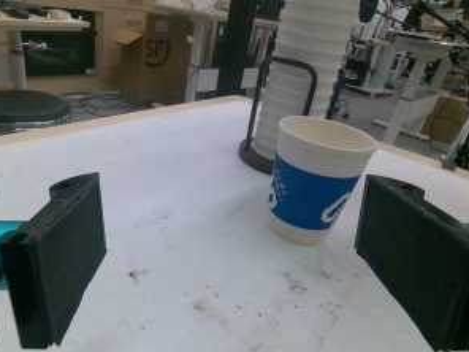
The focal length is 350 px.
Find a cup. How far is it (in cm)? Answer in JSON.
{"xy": [324, 148], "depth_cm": 24.6}
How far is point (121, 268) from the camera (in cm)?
24.0
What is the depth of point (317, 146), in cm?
24.7
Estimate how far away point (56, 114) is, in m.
1.138
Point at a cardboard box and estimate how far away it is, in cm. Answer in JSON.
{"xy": [446, 121], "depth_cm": 290.2}
